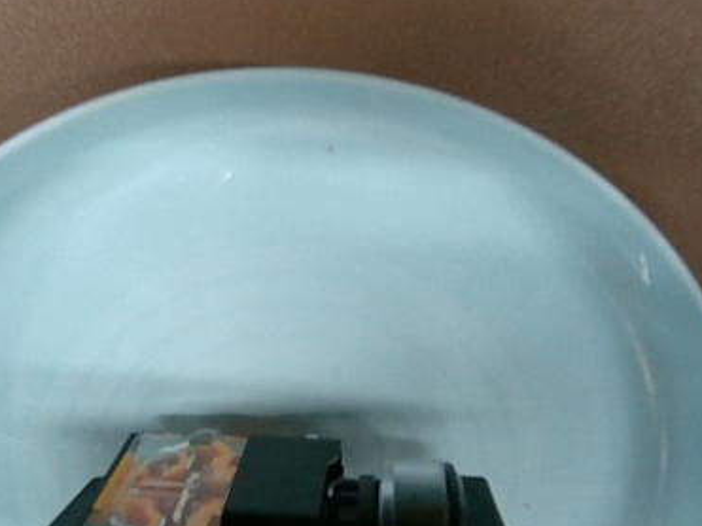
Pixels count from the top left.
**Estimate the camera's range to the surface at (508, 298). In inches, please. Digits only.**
6.0

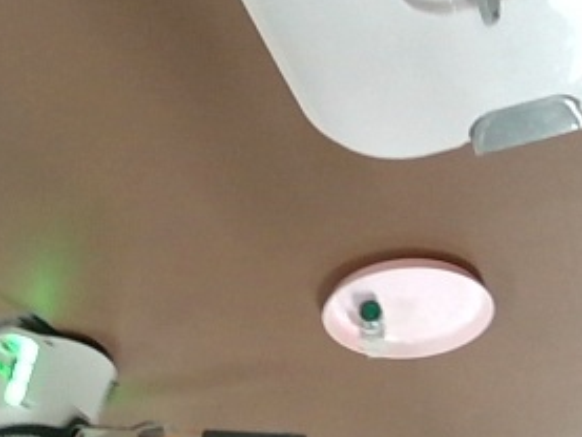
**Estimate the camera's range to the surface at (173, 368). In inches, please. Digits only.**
39.9

